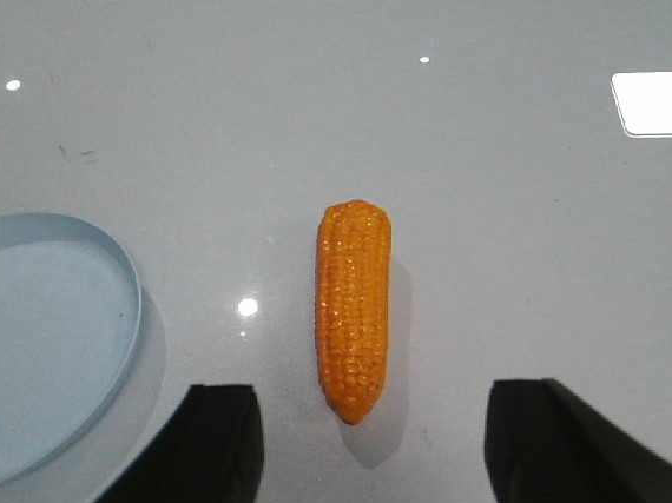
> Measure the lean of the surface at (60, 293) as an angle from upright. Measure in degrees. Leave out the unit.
89
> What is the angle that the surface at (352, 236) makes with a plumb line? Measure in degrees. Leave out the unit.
88
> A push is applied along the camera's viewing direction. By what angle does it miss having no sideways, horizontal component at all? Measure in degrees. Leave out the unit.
35
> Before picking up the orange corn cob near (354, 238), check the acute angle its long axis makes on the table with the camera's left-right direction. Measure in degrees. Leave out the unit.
87
